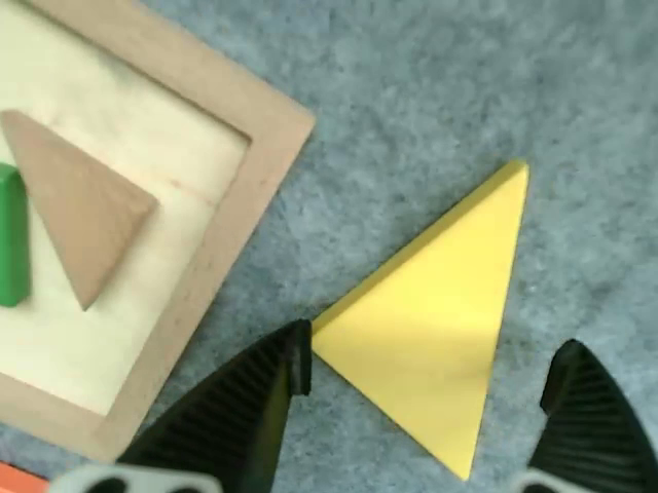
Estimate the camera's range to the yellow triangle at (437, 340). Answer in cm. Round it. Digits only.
11

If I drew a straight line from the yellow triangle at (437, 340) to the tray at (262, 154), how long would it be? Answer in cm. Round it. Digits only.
6

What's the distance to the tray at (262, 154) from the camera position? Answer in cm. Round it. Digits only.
10

